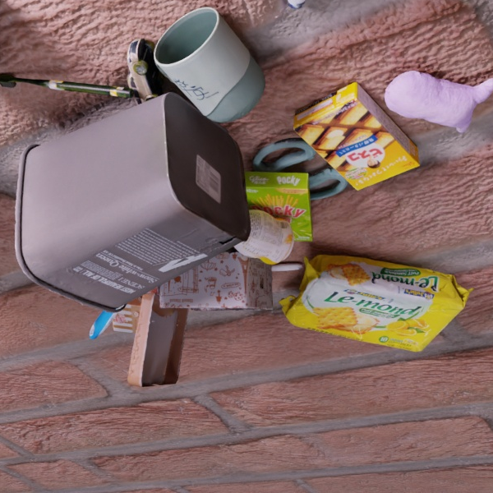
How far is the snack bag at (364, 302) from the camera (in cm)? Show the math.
Edges: (301, 281), (460, 311)
Actual size ≈ 24.4 cm
Apparent size = √((460 − 301)² + (311 − 281)²) = 162 px
Focal length ≈ 750 px
Distance = focal length × actual size ÷ apparent size = 750 × 24.4 ÷ 162 = 113.0 cm
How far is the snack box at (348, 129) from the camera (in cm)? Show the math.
Edges: (320, 100), (392, 176)
Actual size ≈ 12.6 cm
Apparent size = √((392 − 320)² + (176 − 100)²) = 105 px
Distance = focal length × actual size ÷ apparent size = 750 × 12.6 ÷ 105 = 90.0 cm
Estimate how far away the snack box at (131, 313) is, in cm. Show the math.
Edges: (113, 330), (159, 297)
Actual size ≈ 9.3 cm
Apparent size = √((159 − 113)² + (330 − 297)²) = 57 px
Distance = focal length × actual size ÷ apparent size = 750 × 9.3 ÷ 57 = 122.4 cm
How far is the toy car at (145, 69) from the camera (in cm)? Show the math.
Edges: (133, 40), (151, 99)
Actual size ≈ 7.0 cm
Apparent size = √((151 − 133)² + (99 − 40)²) = 62 px
Distance = focal length × actual size ÷ apparent size = 750 × 7.0 ÷ 62 = 84.7 cm
